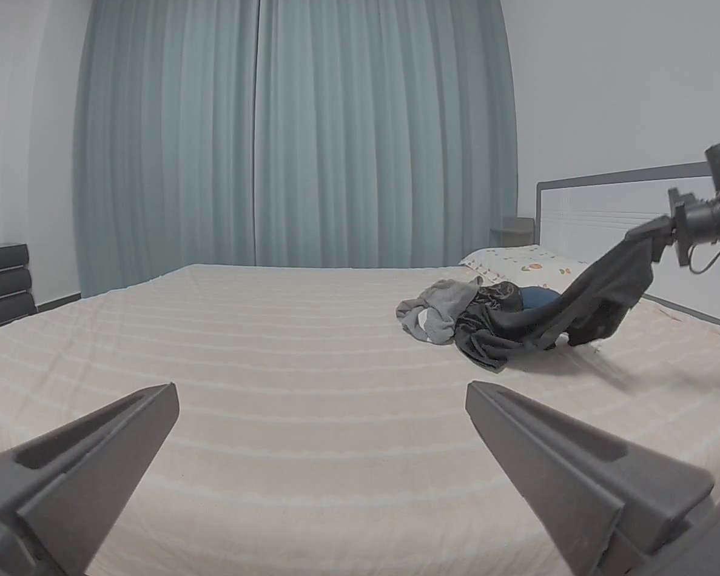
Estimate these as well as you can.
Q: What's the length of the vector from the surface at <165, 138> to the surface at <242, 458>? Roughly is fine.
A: 2.2 metres
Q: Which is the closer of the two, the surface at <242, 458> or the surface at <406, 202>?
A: the surface at <242, 458>
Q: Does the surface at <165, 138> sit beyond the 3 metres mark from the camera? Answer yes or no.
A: no
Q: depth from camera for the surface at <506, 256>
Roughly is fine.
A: 1.3 metres
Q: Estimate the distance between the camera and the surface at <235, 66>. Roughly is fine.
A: 1.6 metres
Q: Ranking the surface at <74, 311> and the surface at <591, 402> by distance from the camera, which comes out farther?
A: the surface at <74, 311>
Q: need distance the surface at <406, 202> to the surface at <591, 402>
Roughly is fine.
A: 1.6 metres
